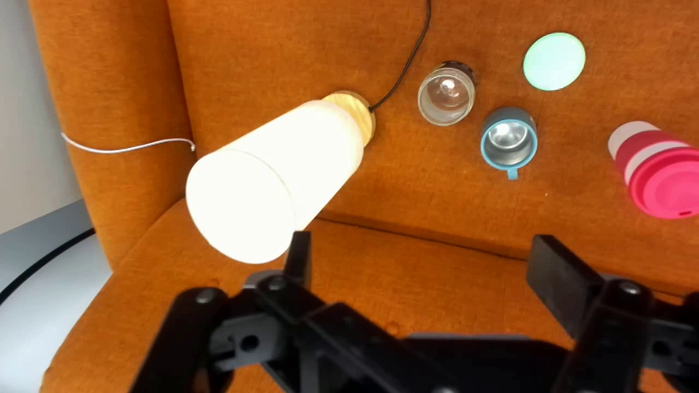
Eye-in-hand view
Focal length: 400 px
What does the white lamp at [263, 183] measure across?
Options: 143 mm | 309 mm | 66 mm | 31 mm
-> 143 mm
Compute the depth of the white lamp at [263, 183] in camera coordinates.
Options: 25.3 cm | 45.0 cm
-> 45.0 cm
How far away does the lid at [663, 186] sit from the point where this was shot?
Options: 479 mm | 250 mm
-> 479 mm
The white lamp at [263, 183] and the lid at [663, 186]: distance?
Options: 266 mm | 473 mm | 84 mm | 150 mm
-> 473 mm
